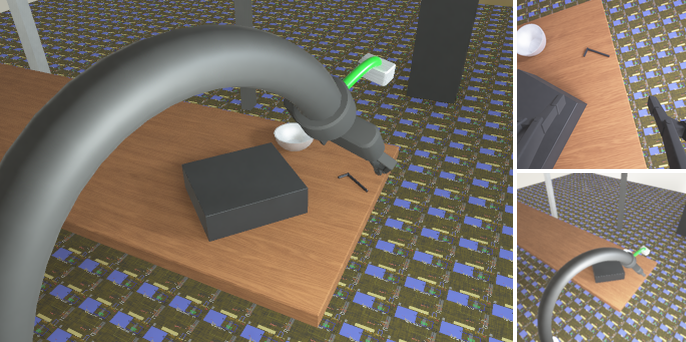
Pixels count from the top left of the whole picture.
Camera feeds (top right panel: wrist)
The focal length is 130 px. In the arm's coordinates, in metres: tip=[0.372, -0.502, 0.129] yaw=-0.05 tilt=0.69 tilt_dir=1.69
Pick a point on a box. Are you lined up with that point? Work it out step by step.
Box: at (531, 104)
Where the gripper would land if it went straight down: (619, 104)
Error right in the image ≈ -0.188 m
Error up in the image ≈ -0.003 m
Image right, in the arm's axes = (cos(yaw), sin(yaw)) = (cos(-0.05), sin(-0.05)) = (0.999, -0.050)
Image up, in the arm's axes = (-sin(yaw), cos(yaw)) = (0.050, 0.999)
Move = error right × image right + error up × image up = -0.188 × (0.999, -0.050) + (-0.003) × (0.050, 0.999) = (-0.188, 0.006) m
Target = tip + move = (0.372, -0.502) + (-0.188, 0.006) = (0.184, -0.496) m
Distance to move = √((-0.188)² + 0.006²) = 0.188 m
Lined up (within 0.02 m)? 0.188 ≥ 0.02, so no
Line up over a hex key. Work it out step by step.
Hex key: at (595, 51)
Where the gripper would land if it went straight down: (619, 104)
Error right in the image ≈ -0.066 m
Error up in the image ≈ 0.138 m
Image right, in the arm's axes = (cos(yaw), sin(yaw)) = (cos(-0.05), sin(-0.05)) = (0.999, -0.050)
Image up, in the arm's axes = (-sin(yaw), cos(yaw)) = (0.050, 0.999)
Move = error right × image right + error up × image up = -0.066 × (0.999, -0.050) + 0.138 × (0.050, 0.999) = (-0.059, 0.141) m
Target = tip + move = (0.372, -0.502) + (-0.059, 0.141) = (0.313, -0.361) m
Distance to move = √((-0.059)² + 0.141²) = 0.153 m
Already lined up (within 0.02 m)? 0.153 ≥ 0.02, so no
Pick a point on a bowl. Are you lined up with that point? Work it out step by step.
Bowl: at (529, 40)
Where the gripper would land if it went straight down: (619, 104)
Error right in the image ≈ -0.271 m
Error up in the image ≈ 0.185 m
Image right, in the arm's axes = (cos(yaw), sin(yaw)) = (cos(-0.05), sin(-0.05)) = (0.999, -0.050)
Image up, in the arm's axes = (-sin(yaw), cos(yaw)) = (0.050, 0.999)
Move = error right × image right + error up × image up = -0.271 × (0.999, -0.050) + 0.185 × (0.050, 0.999) = (-0.261, 0.198) m
Target = tip + move = (0.372, -0.502) + (-0.261, 0.198) = (0.111, -0.304) m
Distance to move = √((-0.261)² + 0.198²) = 0.328 m
Lined up (within 0.02 m)? 0.328 ≥ 0.02, so no
